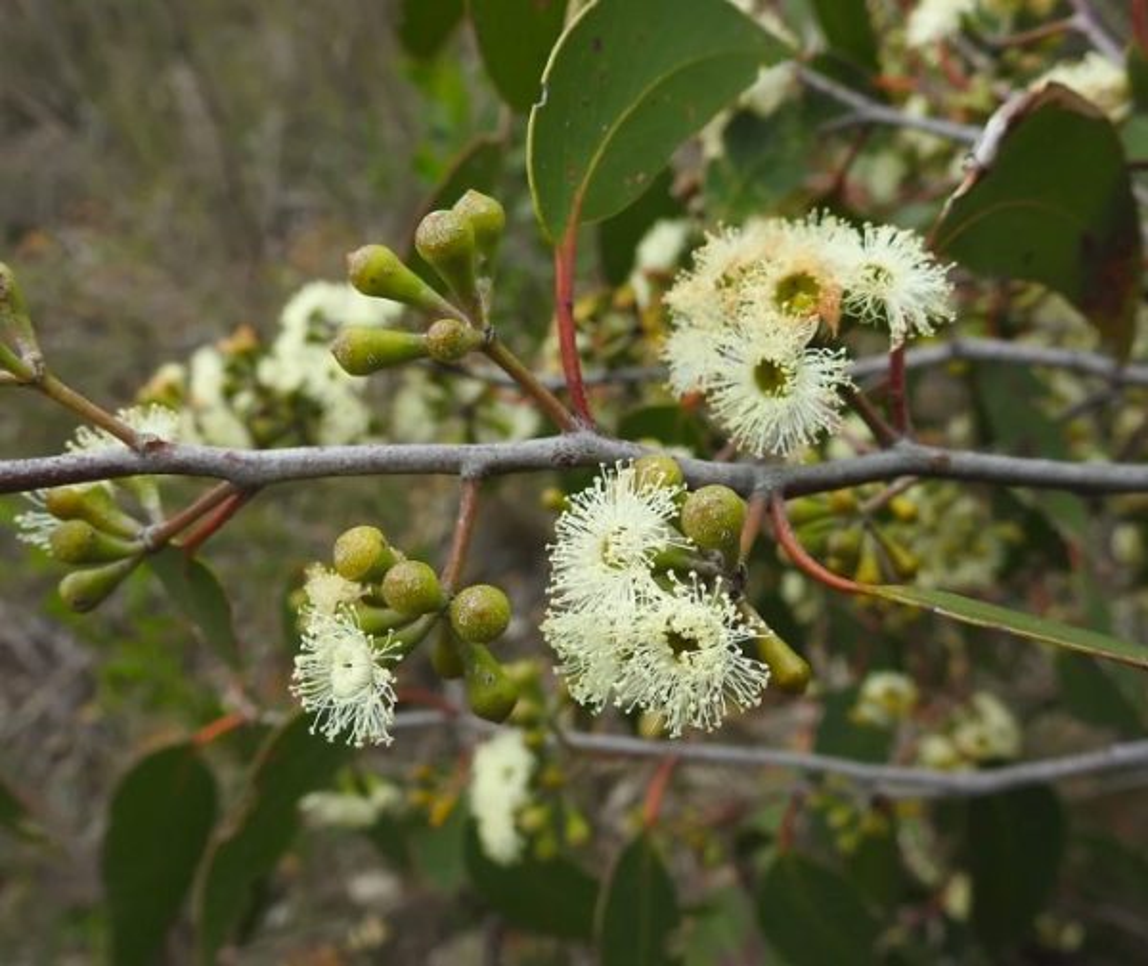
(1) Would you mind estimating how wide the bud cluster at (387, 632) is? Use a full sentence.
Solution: In reality, the bud cluster at (387, 632) is 0.015 m wide.
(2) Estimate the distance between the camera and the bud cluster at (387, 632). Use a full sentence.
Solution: Measured from the camera, the bud cluster at (387, 632) is 0.142 m away.
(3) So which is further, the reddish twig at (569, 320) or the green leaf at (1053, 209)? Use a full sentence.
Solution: Of the reddish twig at (569, 320) and the green leaf at (1053, 209), the one sitting further away is the green leaf.
